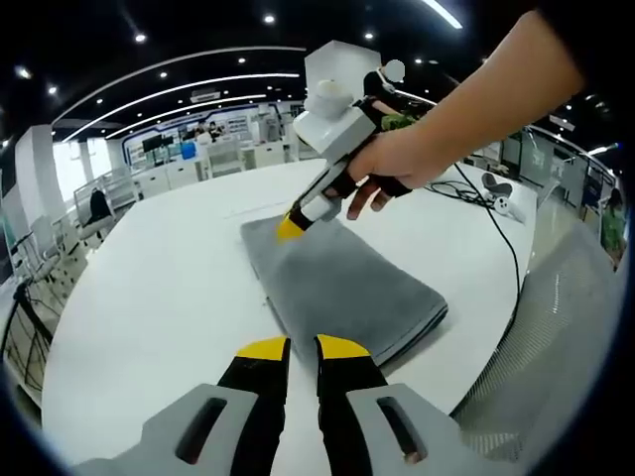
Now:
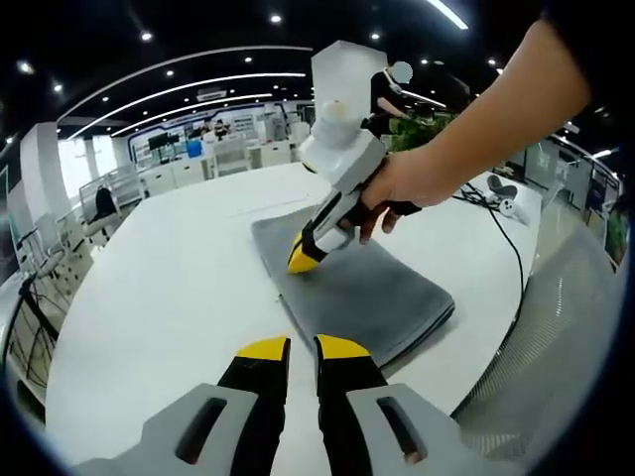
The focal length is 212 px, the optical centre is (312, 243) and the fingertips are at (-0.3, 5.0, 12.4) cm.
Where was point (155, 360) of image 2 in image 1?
[150, 362]
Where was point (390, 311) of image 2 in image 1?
[380, 314]
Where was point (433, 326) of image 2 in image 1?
[425, 329]
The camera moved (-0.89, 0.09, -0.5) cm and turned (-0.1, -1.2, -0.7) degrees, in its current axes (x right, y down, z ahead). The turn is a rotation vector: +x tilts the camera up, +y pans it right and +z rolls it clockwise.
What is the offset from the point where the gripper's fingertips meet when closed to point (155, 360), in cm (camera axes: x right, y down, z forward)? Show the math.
Match in image 1: (150, 362)
Lens distortion: too large to triangulate
Estimated depth ≈ 17.1 cm
Right of the camera ≈ -19.0 cm
Down from the camera ≈ 14.1 cm
From the fingertips = (right, down, depth) − fingertips = (-19.0, 14.1, 17.1) − (-0.3, 5.0, 12.4) = (-18.7, 9.1, 4.7) cm
If I closed now, would that point be between the fingertips? no
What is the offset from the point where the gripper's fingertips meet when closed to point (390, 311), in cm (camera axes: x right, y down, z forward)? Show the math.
Match in image 1: (380, 314)
Lens distortion: small
Corrected for the turn = (380, 314) rotated by (0.1, 1.2, 0.7) degrees = (384, 315)
Parallax in x = 384 − 390 = -6 px, too small to triangulate
Estimated depth ≈ 22.4 cm
Right of the camera ≈ 9.0 cm
Down from the camera ≈ 7.9 cm
From the fingertips = (right, down, depth) − fingertips = (9.0, 7.9, 22.4) − (-0.3, 5.0, 12.4) = (9.3, 2.9, 10.0) cm
If I closed now, would that point be between the fingertips? no
